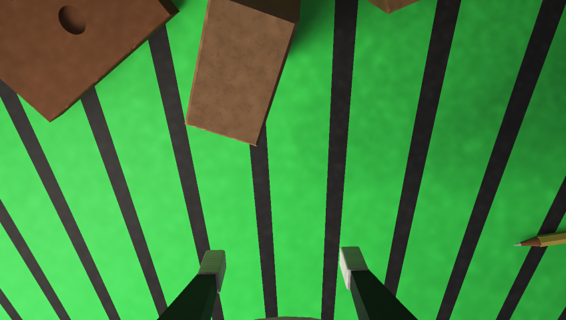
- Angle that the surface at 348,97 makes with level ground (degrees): 0
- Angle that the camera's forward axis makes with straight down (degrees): 31
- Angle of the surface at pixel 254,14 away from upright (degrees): 90
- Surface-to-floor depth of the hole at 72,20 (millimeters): 3
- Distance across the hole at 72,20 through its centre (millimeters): 12
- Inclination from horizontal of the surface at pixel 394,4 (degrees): 0
